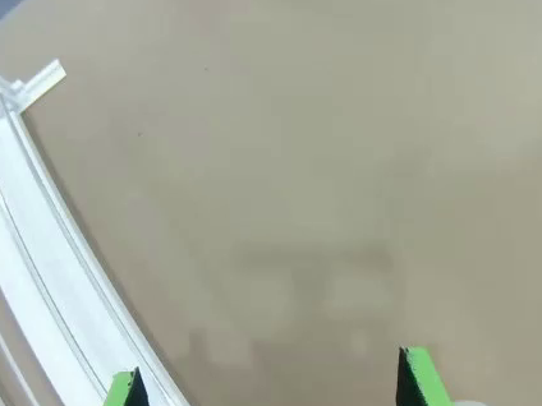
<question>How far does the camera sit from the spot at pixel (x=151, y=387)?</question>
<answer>~23.1 cm</answer>
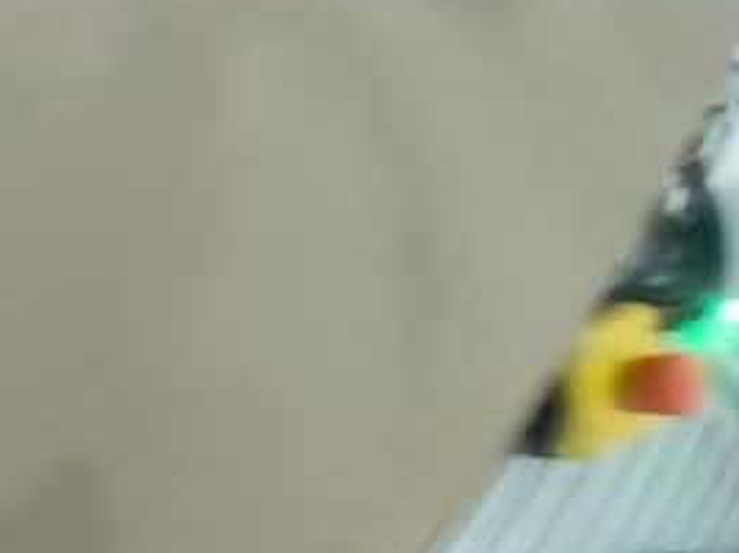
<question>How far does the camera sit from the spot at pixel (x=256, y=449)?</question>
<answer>~33.4 cm</answer>
